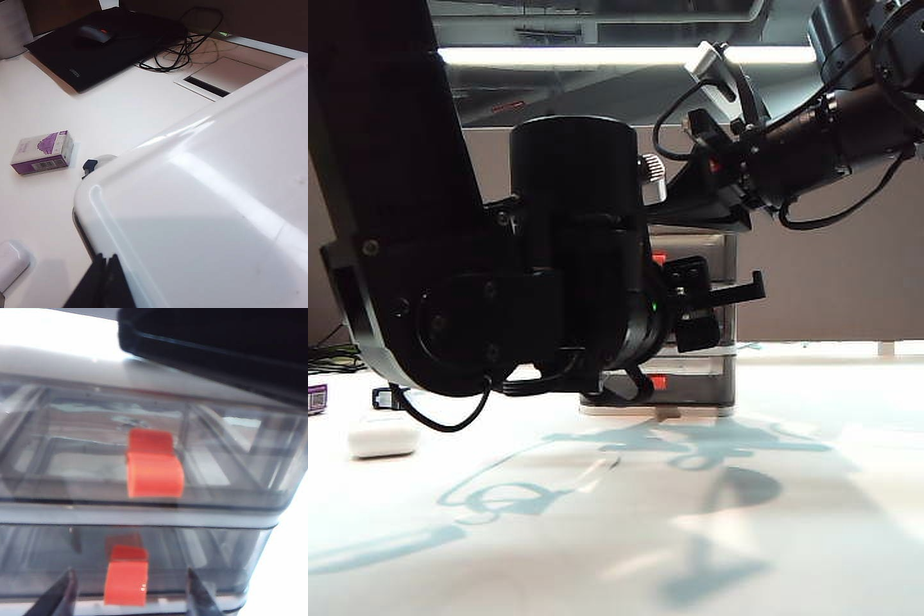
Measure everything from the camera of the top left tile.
Question: Side of the white-and-purple box at <41, 152> with respect to the end effector: left or right?
Answer: left

Question: How far back from the lens is the white-and-purple box at <41, 152>?
Answer: 402 millimeters

